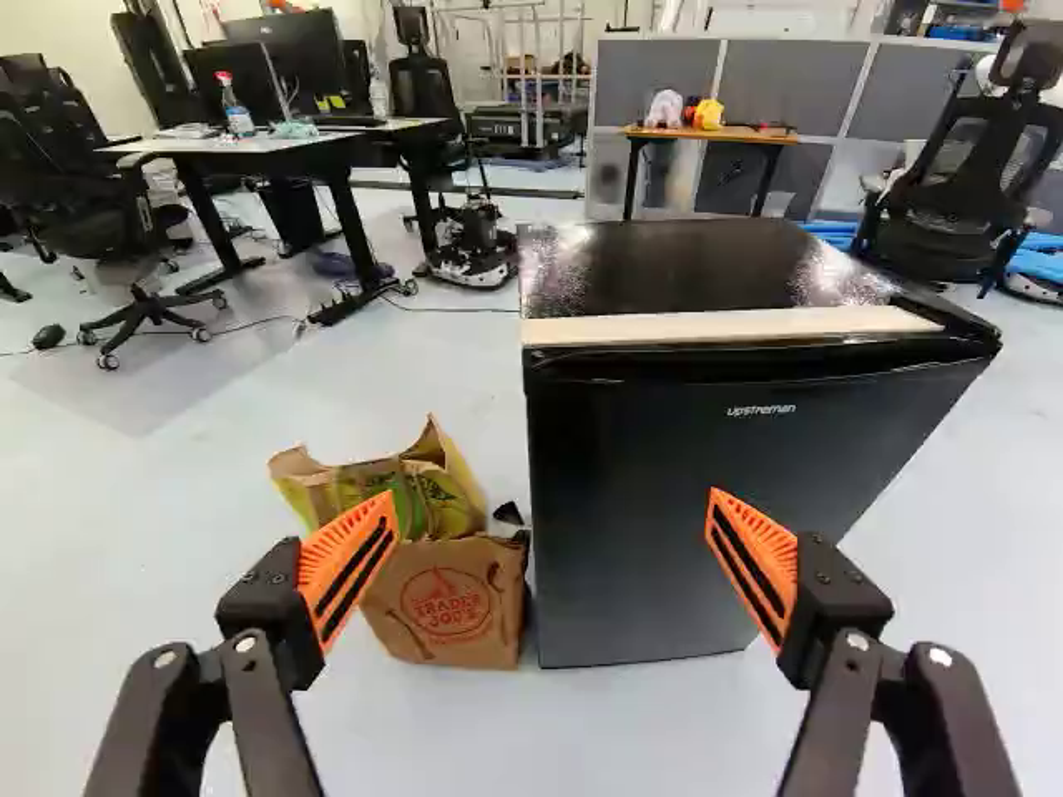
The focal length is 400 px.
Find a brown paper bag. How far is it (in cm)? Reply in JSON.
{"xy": [444, 601], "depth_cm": 76.7}
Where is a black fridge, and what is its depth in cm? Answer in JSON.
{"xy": [733, 356], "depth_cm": 35.6}
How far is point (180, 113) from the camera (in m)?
3.216
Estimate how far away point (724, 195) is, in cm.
281.3
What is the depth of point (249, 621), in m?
0.109
